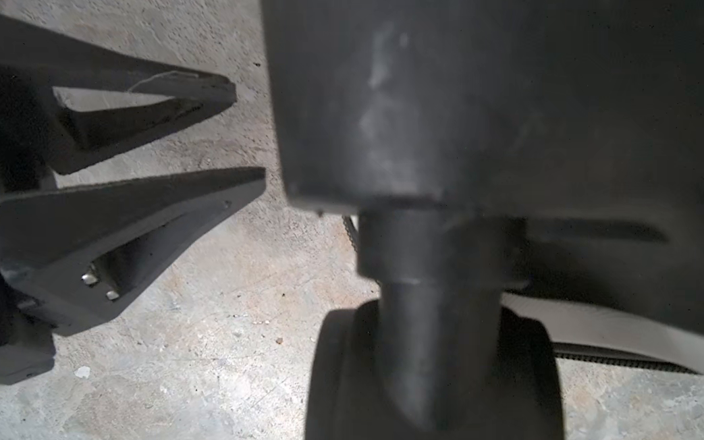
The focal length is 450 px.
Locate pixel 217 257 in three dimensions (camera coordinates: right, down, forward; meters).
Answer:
(-0.076, 0.022, 0.279)

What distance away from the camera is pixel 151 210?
0.154m

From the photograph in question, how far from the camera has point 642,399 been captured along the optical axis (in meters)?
0.235

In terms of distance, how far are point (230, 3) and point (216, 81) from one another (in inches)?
3.72

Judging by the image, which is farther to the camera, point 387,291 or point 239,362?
point 239,362

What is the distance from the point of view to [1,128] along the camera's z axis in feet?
0.588

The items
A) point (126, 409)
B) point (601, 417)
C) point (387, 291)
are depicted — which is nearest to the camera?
point (387, 291)

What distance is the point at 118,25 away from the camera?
0.957 feet

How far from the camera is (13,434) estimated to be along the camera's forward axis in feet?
0.983

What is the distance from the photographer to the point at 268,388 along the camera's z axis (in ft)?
0.894

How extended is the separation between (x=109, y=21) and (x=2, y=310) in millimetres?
194

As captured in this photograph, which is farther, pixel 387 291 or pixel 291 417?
pixel 291 417

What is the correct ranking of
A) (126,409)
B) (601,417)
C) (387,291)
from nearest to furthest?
(387,291), (601,417), (126,409)

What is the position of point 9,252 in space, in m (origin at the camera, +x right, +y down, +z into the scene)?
(-0.093, 0.009, 0.141)

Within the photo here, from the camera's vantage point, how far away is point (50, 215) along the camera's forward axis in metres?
0.147

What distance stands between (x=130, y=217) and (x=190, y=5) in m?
0.177

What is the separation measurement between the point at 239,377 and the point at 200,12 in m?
0.200

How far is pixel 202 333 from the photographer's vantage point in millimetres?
280

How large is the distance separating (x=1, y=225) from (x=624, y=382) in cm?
28.3

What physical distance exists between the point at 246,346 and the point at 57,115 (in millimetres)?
145

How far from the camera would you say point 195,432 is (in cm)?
28.0

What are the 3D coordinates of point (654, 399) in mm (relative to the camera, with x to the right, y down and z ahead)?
(174, 96, 233)
